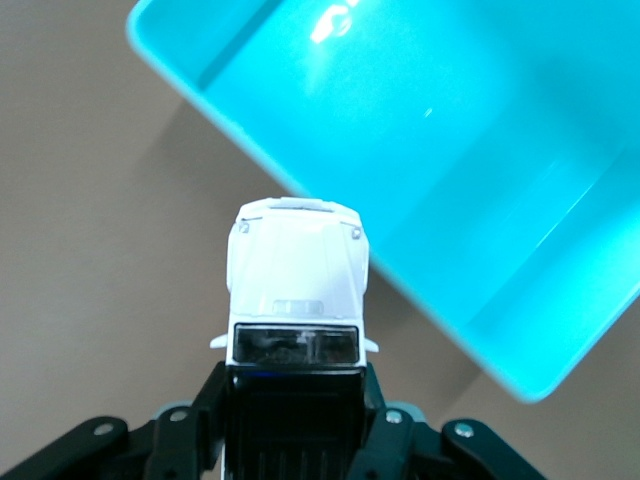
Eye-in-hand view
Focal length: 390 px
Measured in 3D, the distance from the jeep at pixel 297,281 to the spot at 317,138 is 7.7 in.
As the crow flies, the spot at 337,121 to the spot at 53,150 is 8.3 in.
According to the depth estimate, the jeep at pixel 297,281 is 5.1 in from the camera.
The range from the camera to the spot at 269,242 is 5.1 in.
